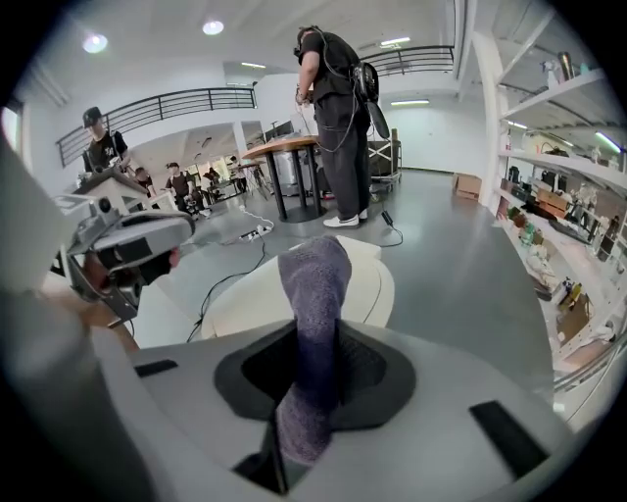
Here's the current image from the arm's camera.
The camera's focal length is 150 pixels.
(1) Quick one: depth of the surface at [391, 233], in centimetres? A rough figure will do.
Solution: About 106 cm.
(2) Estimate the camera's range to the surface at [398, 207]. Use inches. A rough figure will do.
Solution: About 58 in.
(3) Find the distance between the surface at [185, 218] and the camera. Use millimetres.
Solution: About 118 mm.
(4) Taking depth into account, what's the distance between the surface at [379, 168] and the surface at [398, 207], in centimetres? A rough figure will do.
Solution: About 100 cm.
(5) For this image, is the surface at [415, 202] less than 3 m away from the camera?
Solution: Yes.
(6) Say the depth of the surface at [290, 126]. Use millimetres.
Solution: About 3044 mm.
